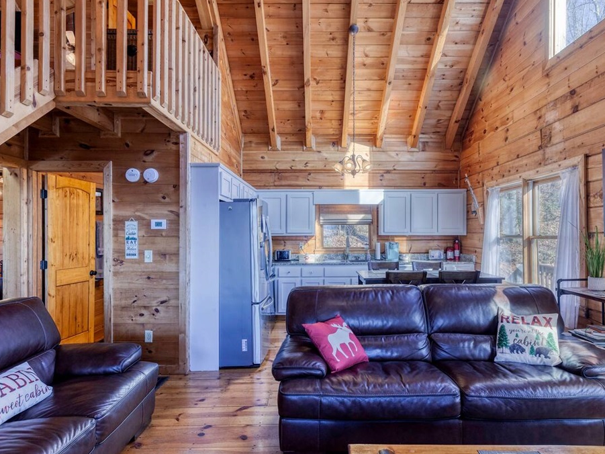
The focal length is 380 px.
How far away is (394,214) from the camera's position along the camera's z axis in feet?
20.5

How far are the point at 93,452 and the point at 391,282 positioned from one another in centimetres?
274

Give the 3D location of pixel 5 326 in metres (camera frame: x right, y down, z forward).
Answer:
(-1.79, 0.60, 2.35)

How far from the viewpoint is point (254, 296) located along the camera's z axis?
3.92m

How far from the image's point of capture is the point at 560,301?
3468 mm

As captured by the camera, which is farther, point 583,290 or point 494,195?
point 494,195

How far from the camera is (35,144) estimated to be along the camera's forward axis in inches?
155

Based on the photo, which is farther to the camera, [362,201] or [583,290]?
[362,201]

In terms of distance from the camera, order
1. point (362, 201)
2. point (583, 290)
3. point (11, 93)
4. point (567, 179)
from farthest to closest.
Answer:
1. point (362, 201)
2. point (567, 179)
3. point (583, 290)
4. point (11, 93)

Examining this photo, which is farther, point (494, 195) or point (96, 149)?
point (494, 195)

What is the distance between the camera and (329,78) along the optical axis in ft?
18.6

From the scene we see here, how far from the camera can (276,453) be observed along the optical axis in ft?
7.95

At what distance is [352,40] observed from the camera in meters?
4.97

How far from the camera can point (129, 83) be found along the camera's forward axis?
2937 millimetres

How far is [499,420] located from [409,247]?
4419mm

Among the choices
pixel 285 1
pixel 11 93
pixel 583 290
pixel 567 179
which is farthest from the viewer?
pixel 285 1

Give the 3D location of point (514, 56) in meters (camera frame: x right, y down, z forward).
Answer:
(2.72, -2.18, 4.67)

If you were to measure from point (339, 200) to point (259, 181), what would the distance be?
4.94 feet

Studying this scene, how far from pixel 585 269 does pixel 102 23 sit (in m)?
4.59

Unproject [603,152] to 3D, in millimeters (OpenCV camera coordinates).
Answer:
(2598, -638, 3119)

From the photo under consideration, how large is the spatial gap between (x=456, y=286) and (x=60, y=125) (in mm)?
4145

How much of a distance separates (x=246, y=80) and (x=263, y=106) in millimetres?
549

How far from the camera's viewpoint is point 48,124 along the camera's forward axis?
12.6 feet
